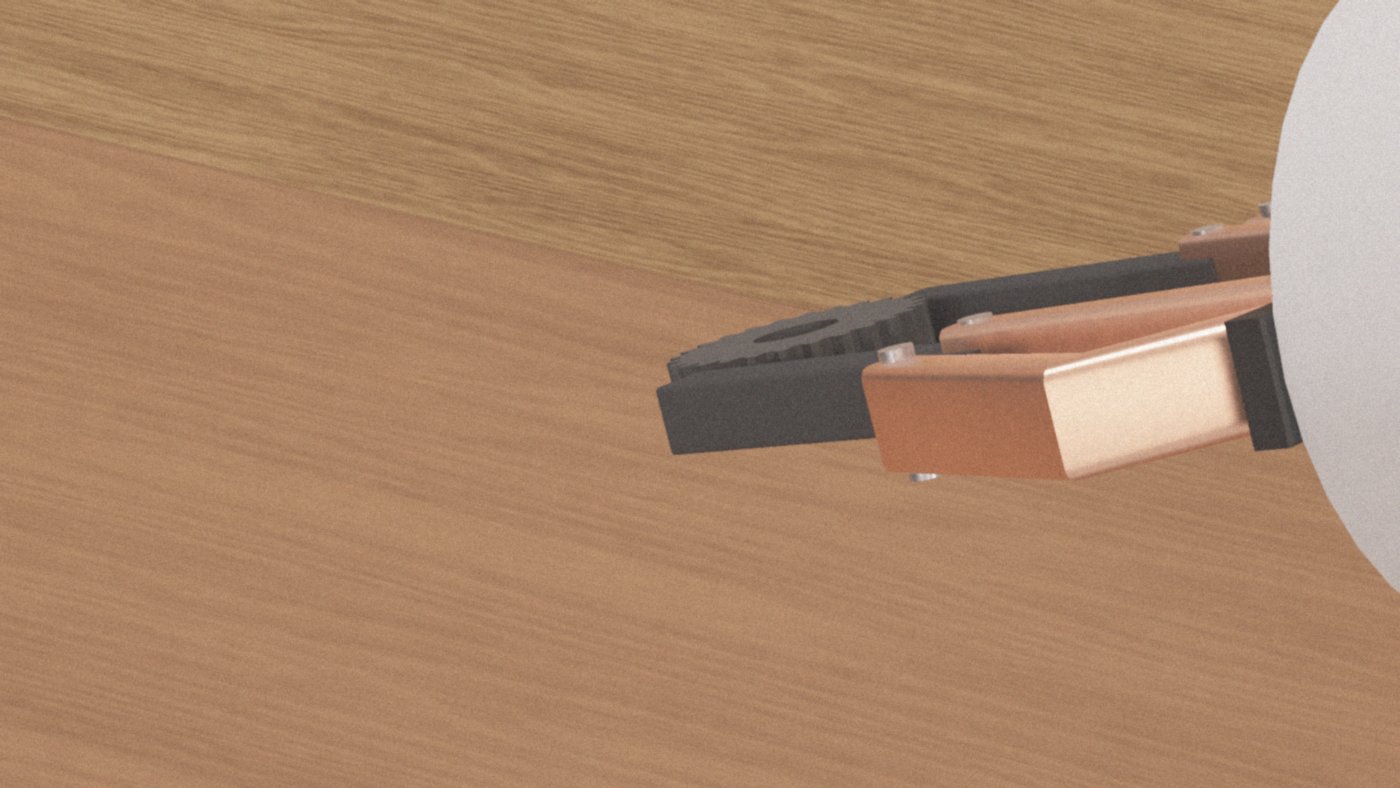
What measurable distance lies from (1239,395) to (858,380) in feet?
0.23

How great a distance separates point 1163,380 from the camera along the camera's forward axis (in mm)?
460

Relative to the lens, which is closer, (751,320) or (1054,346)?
(1054,346)

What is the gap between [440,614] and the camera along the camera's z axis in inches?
32.15

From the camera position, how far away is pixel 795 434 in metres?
0.53

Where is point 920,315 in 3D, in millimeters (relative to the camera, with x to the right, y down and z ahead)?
(31, -11, 561)

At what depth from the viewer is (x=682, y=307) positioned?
2.780 ft

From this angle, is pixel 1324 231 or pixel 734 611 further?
pixel 734 611

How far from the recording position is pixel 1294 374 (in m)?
0.45

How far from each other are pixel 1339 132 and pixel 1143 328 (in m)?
0.05

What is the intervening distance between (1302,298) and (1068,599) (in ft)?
1.22

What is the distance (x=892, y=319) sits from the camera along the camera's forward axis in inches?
21.80

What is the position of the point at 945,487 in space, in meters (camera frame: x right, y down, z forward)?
(0.050, 0.019, 0.827)

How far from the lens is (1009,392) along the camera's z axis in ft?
1.53

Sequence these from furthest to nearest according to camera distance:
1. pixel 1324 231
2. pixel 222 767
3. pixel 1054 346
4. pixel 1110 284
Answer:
1. pixel 222 767
2. pixel 1110 284
3. pixel 1054 346
4. pixel 1324 231

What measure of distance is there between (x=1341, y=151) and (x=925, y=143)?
4.865 feet

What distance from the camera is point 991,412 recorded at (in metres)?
0.47

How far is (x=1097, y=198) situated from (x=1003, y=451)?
145.0cm

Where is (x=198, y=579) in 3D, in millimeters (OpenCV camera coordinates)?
(-102, 38, 821)

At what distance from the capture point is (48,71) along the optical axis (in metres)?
1.96

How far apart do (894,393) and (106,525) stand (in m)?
0.37

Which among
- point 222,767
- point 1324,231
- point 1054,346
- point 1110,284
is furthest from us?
point 222,767
